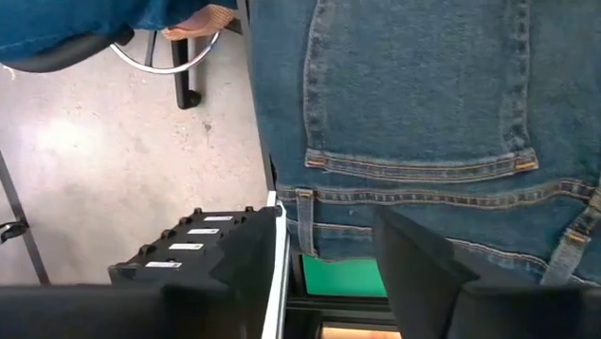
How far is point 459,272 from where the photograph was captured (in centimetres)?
6.3

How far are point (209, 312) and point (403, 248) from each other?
5.8 cm

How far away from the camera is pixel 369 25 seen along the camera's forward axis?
216 mm

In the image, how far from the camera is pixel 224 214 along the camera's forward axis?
0.475 m

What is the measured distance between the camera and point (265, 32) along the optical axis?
0.233m

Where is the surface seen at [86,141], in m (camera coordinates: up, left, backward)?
(0.120, 0.931, -1.335)

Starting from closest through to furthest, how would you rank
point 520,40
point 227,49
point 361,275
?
point 520,40, point 361,275, point 227,49

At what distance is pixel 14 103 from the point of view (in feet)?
4.462

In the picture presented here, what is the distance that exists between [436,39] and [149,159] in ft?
4.256

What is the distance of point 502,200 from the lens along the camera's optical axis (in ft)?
0.777

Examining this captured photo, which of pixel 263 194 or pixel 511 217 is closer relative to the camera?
pixel 511 217

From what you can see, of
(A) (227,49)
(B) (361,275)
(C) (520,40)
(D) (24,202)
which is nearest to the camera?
(C) (520,40)

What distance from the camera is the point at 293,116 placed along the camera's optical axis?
24.5 centimetres

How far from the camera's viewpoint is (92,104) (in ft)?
4.181

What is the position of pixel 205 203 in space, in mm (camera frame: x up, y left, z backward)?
(-142, 397, -1286)

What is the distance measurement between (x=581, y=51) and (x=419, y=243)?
21.1 centimetres

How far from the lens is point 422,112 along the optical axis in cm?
22.8

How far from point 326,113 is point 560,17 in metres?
0.158

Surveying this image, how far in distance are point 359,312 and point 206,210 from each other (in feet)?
3.653

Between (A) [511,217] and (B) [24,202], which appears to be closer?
(A) [511,217]

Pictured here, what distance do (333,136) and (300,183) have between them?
49 mm

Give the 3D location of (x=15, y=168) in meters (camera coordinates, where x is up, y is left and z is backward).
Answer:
(0.004, 1.371, -1.474)

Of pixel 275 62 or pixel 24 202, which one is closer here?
pixel 275 62
